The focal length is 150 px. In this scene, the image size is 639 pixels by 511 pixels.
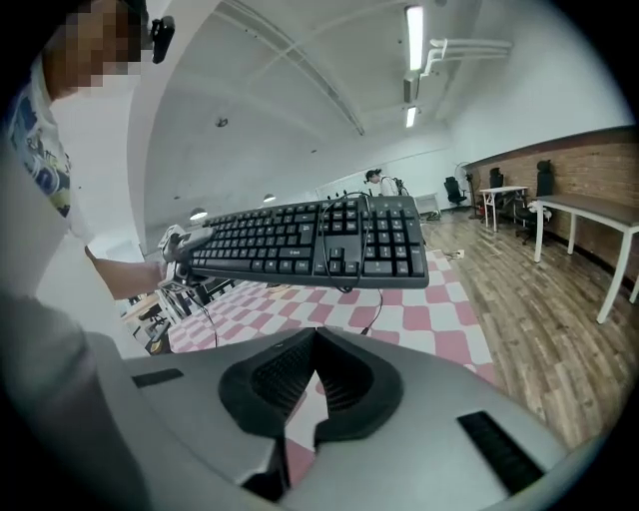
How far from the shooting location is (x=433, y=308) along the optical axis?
0.314 m

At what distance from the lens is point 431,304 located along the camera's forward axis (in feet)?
1.079

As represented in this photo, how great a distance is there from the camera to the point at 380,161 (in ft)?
16.316

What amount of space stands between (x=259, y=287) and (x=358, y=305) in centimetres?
62.8

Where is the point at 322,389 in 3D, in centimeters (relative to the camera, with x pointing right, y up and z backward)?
(0.8, -25.3, -22.3)

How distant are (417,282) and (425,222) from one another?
5.102 m

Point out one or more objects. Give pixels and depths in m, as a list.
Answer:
- keyboard (310, 240): 0.207 m

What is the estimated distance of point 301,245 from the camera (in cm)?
21.0

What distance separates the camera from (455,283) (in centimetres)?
35.4

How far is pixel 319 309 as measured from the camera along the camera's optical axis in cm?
48.3

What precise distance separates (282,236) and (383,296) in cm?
37.0

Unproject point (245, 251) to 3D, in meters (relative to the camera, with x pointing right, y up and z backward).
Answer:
(-0.121, 0.003, -0.235)

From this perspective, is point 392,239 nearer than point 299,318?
Yes

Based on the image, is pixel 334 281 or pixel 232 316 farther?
pixel 232 316

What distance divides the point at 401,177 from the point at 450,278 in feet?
19.515

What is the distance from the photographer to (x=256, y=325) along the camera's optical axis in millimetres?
488

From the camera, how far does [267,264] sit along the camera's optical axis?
213 millimetres

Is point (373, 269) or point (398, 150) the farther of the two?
point (398, 150)
